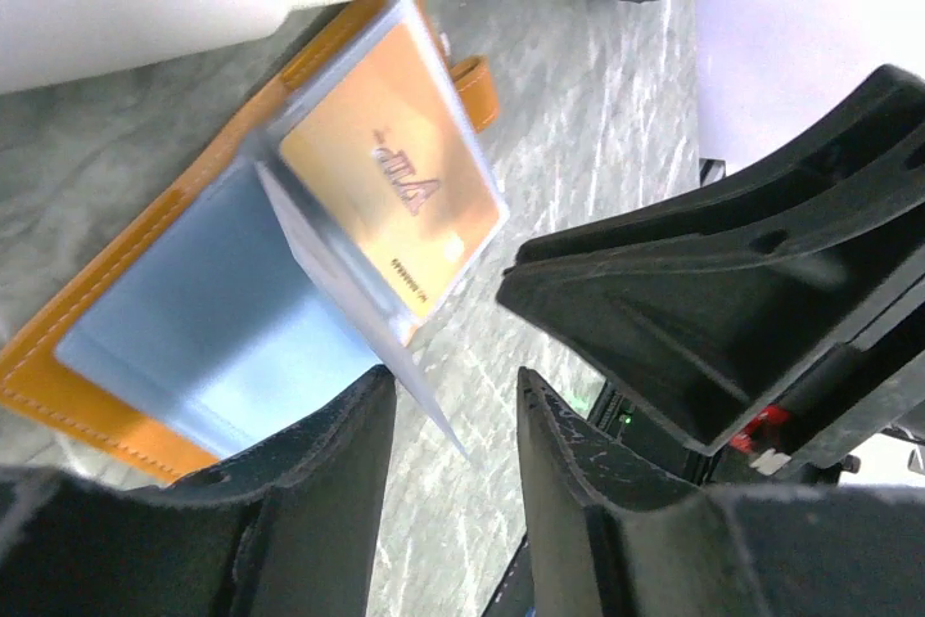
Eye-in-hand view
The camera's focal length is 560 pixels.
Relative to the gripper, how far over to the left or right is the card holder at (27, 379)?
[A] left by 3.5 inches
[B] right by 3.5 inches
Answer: A
